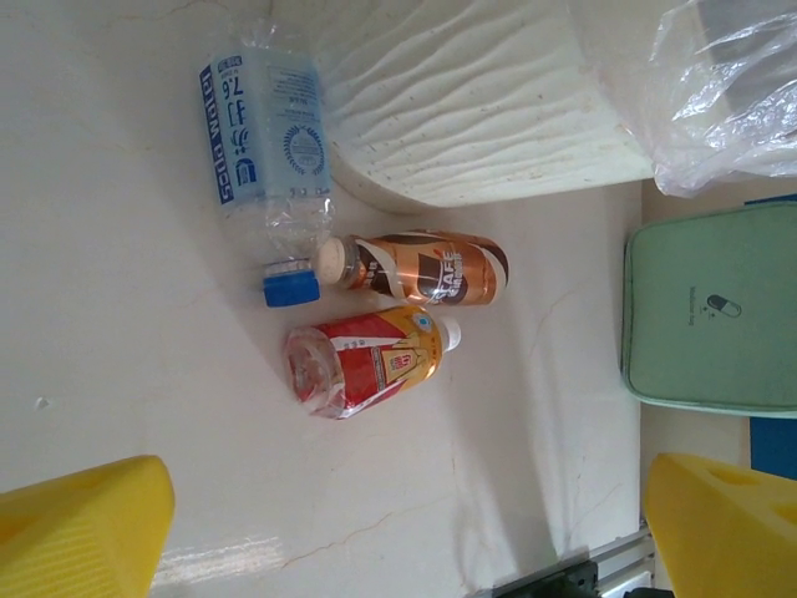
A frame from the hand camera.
**Question:** Toward which side of the frame must the labelled bottle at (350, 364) be moved to get to the blue label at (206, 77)? Say left or right.
**Answer:** left

**Question:** Measured from the blue label, is the labelled bottle up or down in the camera frame?
**Answer:** down

